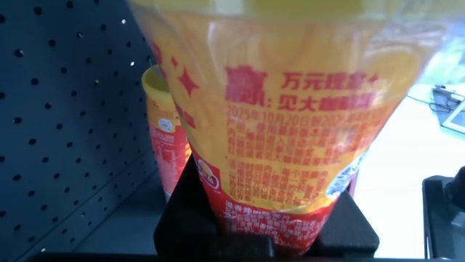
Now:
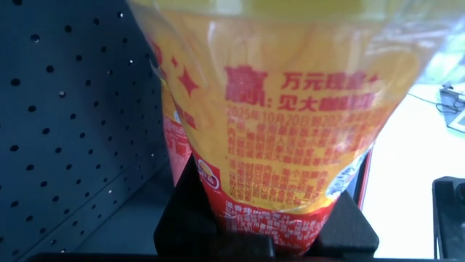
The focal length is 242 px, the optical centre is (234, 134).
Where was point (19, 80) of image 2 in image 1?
[4, 93]
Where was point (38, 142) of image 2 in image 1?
[24, 152]
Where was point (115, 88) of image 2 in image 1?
[102, 97]
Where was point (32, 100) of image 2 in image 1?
[17, 112]
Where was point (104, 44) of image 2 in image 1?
[89, 55]
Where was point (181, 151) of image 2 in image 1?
[167, 157]
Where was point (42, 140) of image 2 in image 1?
[28, 150]
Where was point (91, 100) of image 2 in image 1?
[78, 109]
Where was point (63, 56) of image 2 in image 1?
[47, 68]
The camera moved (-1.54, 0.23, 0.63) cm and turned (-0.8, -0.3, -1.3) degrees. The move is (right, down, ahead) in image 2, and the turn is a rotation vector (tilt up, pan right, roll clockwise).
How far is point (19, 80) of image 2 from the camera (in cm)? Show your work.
In image 1: (4, 93)
Lens distortion: too large to triangulate
Depth by eye ≈ 17.5 cm
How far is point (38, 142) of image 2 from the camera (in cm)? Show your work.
In image 1: (24, 152)
Lens distortion: small
Corrected for the turn = (24, 152) rotated by (0.8, 0.3, 1.3) degrees = (26, 144)
Parallax in x = 26 - 38 = -12 px
Pixels from centre = 26 - 234 = -208 px
Depth = (focal length × move right - pixels from centre × move ahead) / parallax = (242 × (-1.54) - (-208) × 0.63) / (-12) = (-372.68 - (-131.04)) / (-12) = -241.64 / (-12) = 20.1 cm
